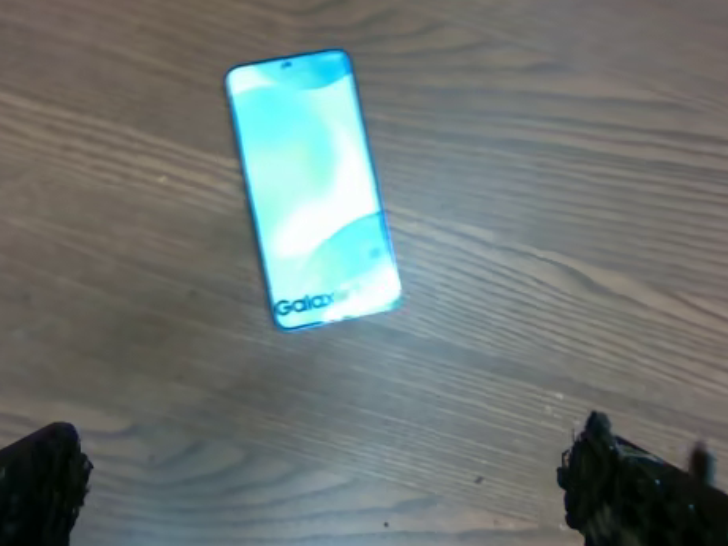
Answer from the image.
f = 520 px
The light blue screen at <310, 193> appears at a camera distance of 29.6 cm.
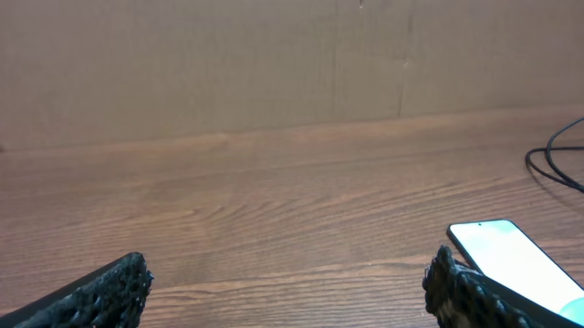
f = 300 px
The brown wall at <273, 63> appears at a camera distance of 56.9 cm.
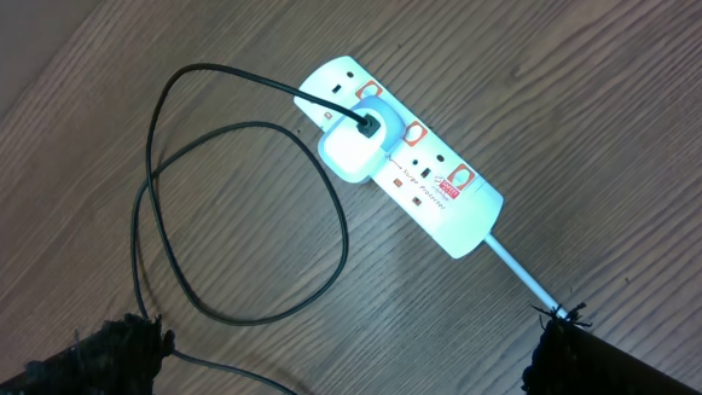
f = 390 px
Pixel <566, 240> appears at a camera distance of 33.0 cm.
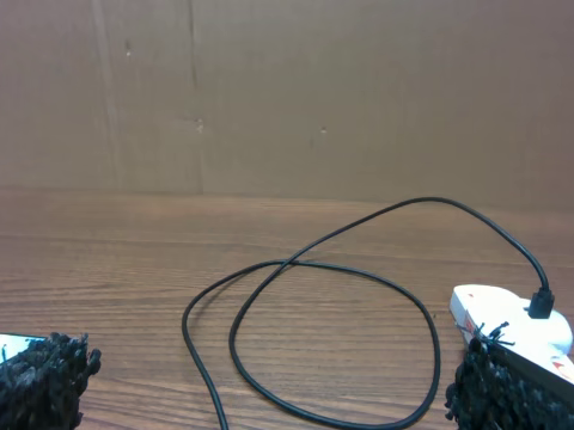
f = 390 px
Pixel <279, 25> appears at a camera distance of 53.7 cm.
